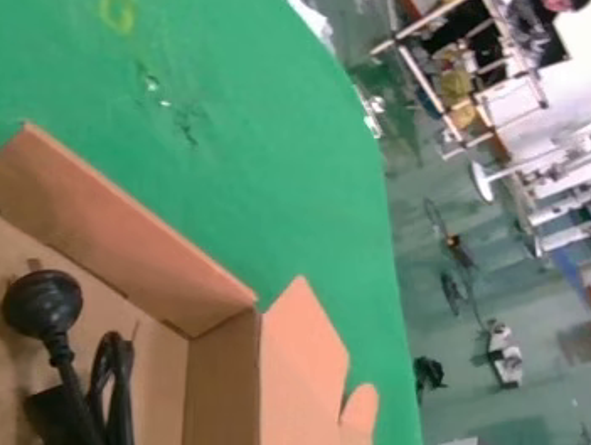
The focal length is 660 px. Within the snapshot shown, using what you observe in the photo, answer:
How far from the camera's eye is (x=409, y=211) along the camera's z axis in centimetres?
371.3

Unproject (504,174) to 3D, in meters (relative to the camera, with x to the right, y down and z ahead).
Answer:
(1.602, -0.364, 5.434)

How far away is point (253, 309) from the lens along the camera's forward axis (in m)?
0.394

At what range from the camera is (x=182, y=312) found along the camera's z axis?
38.6 centimetres

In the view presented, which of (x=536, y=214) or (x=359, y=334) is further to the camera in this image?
(x=536, y=214)

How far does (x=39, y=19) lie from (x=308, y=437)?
32.4cm

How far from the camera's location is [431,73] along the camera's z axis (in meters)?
4.620

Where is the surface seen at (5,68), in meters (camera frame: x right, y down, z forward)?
(-0.166, -0.089, 0.365)

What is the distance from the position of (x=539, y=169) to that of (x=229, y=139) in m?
5.430

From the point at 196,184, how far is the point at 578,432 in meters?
4.917

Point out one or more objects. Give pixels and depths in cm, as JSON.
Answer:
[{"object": "box", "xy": [233, 413], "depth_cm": 36.0}]

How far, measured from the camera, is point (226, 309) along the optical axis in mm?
391

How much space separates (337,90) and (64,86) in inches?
19.65

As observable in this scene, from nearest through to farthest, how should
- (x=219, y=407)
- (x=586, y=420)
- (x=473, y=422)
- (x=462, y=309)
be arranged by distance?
(x=219, y=407), (x=473, y=422), (x=462, y=309), (x=586, y=420)

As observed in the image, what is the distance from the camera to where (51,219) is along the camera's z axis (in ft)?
1.053

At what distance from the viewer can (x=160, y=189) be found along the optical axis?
0.446m

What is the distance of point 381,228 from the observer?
79.1cm

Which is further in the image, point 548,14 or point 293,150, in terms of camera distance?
point 548,14
